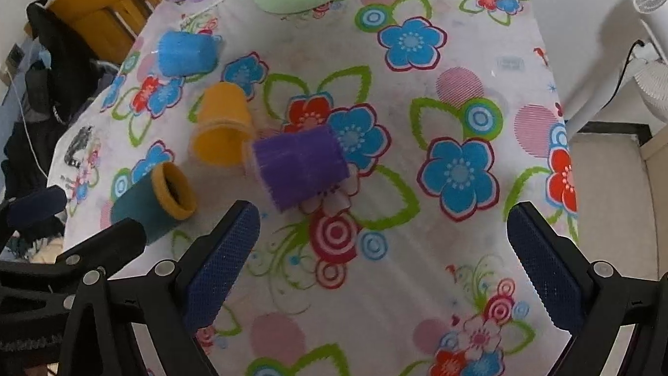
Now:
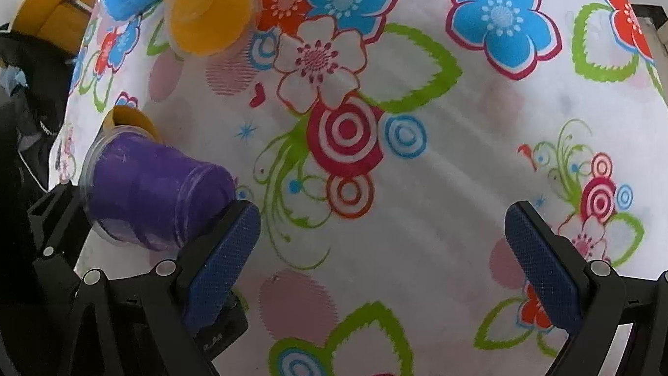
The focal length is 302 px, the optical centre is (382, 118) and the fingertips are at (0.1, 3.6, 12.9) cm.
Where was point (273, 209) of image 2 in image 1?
[275, 271]
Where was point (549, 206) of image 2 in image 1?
[460, 306]
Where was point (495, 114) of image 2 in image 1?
[436, 242]
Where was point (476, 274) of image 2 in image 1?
[403, 340]
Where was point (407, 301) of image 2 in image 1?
[355, 347]
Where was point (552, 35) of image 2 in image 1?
[493, 192]
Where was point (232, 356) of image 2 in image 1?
[220, 362]
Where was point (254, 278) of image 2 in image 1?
[250, 311]
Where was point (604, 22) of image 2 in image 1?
[540, 183]
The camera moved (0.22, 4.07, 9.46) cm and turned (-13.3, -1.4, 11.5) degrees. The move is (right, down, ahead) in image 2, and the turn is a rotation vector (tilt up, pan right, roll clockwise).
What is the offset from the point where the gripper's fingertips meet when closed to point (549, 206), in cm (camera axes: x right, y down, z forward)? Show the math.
Same point in image 1: (460, 306)
Lens distortion: noticeable, but triangulation still works here
Without the rotation = (460, 306) rotated by (13.3, 1.4, -11.5) degrees = (486, 204)
Disparity in x = 486 - 549 = -63 px
Pixels from centre = 486 - 382 = 104 px
Depth = (focal length * move right - pixels from centre * move ahead) / disparity = (302 * 0.22 - 104 * 9.46) / (-63) = (66.44 - 983.84) / (-63) = -917.4 / (-63) = 14.6 cm
Right of the camera: about 9.5 cm
Down from the camera: about 4.9 cm
Offset = (right, down, depth) - fingertips = (9.5, 4.9, 14.6) - (0.1, 3.6, 12.9) = (9.4, 1.3, 1.7) cm
Would closing now pinch that exact spot? no
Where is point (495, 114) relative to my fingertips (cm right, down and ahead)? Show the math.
Same point in image 1: (436, 242)
Lens distortion: too large to triangulate
Depth: about 17.1 cm
Right of the camera: about 6.8 cm
Down from the camera: about -0.3 cm
Offset = (right, down, depth) - fingertips = (6.8, -0.3, 17.1) - (0.1, 3.6, 12.9) = (6.7, -3.9, 4.2) cm
Would closing now pinch that exact spot? no
